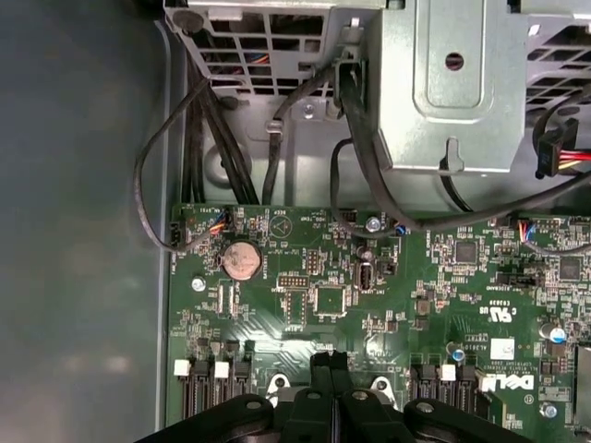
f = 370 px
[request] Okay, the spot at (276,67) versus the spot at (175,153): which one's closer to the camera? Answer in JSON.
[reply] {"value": "spot at (276,67)"}
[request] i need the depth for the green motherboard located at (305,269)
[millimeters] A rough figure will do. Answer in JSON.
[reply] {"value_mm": 201}
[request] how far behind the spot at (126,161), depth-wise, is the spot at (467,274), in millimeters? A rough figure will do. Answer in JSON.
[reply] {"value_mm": 50}
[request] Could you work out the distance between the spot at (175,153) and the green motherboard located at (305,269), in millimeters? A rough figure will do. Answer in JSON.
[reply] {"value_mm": 97}
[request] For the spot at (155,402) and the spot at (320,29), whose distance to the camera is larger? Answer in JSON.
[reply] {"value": "spot at (155,402)"}
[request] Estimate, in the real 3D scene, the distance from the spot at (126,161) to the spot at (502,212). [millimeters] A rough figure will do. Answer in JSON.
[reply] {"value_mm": 183}
